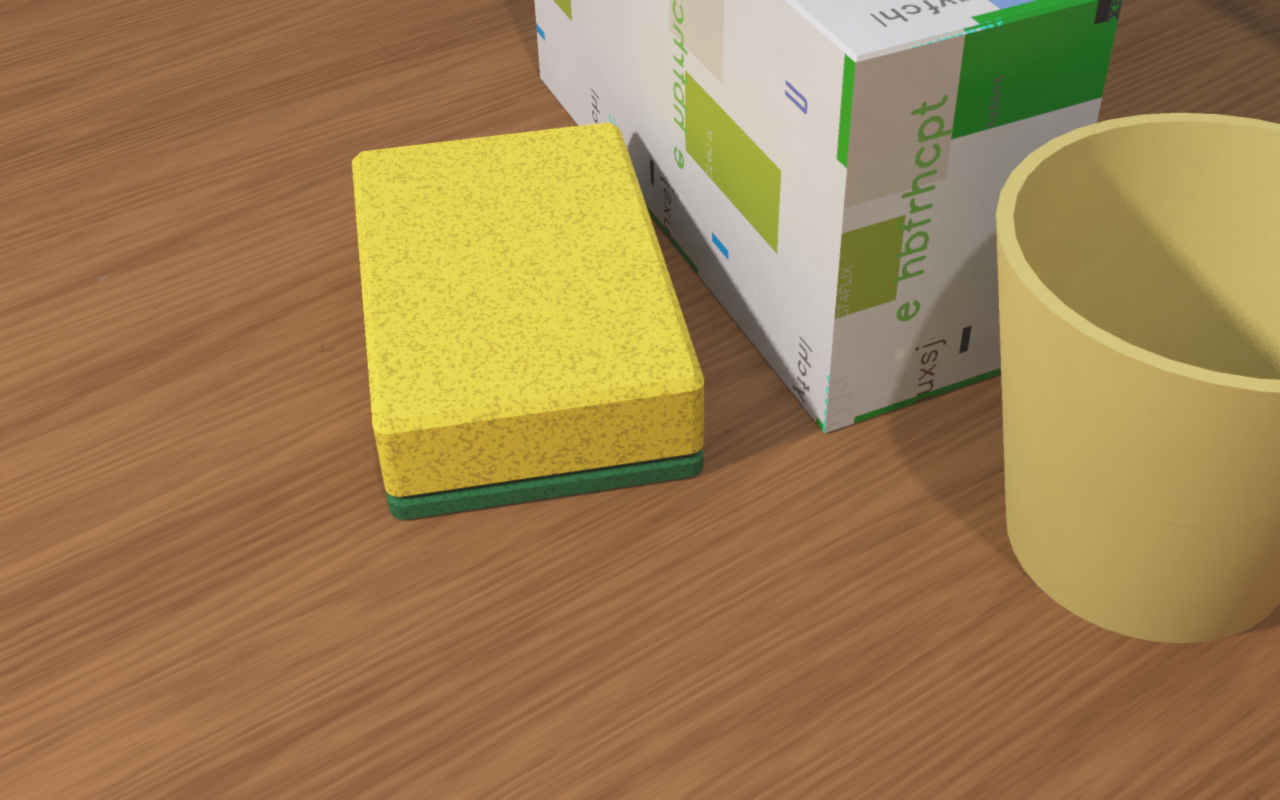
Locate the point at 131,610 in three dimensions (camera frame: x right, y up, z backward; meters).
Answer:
(-0.103, -0.043, -0.301)

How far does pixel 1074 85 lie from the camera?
30.0 centimetres

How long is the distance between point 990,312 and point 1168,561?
0.082 m

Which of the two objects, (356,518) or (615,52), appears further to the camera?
(615,52)

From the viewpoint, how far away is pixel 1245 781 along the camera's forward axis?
0.873ft

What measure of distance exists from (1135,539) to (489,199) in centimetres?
17.1

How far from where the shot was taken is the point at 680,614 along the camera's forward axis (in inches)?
11.71

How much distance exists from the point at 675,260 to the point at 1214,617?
0.163m

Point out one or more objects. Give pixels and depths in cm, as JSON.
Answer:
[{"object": "cup", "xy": [1120, 423], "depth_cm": 24.9}]

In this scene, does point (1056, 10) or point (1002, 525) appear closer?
point (1056, 10)

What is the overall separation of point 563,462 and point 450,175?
0.091 metres

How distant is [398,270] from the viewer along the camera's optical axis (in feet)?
1.108

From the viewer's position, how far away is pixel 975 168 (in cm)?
30.2

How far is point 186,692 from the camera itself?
286mm

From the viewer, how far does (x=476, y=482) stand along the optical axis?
0.314 metres

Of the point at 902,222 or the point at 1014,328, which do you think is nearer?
the point at 1014,328

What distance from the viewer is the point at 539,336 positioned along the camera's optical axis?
31.9 centimetres

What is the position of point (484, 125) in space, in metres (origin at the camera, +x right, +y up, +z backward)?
(-0.045, 0.080, -0.436)
